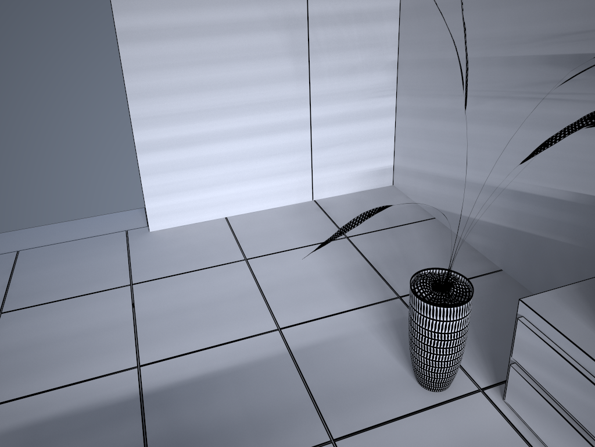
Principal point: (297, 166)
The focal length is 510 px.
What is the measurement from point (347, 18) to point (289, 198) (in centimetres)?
119

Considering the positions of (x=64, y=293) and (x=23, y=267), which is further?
(x=23, y=267)

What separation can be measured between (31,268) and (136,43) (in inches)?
53.1

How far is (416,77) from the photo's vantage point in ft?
10.2

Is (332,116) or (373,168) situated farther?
(373,168)

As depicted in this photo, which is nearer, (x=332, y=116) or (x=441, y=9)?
(x=441, y=9)

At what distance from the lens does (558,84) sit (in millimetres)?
2097

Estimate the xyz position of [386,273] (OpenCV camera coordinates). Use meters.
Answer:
(0.45, 0.55, 2.63)

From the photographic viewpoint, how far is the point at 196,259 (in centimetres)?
281

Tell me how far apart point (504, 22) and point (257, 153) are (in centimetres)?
157

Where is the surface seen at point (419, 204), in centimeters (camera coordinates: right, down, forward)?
(79, 24, 330)

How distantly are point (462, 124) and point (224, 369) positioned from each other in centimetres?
172

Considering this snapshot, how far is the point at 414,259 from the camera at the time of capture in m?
2.74

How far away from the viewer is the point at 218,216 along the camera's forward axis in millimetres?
3237

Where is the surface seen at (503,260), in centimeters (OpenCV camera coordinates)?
(105, 48, 260)

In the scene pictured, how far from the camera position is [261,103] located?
121 inches

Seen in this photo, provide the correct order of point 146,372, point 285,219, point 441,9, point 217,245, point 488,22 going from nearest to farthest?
1. point 146,372
2. point 488,22
3. point 441,9
4. point 217,245
5. point 285,219

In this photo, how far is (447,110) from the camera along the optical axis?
2.85 meters

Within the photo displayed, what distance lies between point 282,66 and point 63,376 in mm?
1928

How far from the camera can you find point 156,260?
2822mm

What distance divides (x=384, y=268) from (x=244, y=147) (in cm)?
111

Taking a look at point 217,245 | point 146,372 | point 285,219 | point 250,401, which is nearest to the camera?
point 250,401

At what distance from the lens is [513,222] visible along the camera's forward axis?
2.49 m
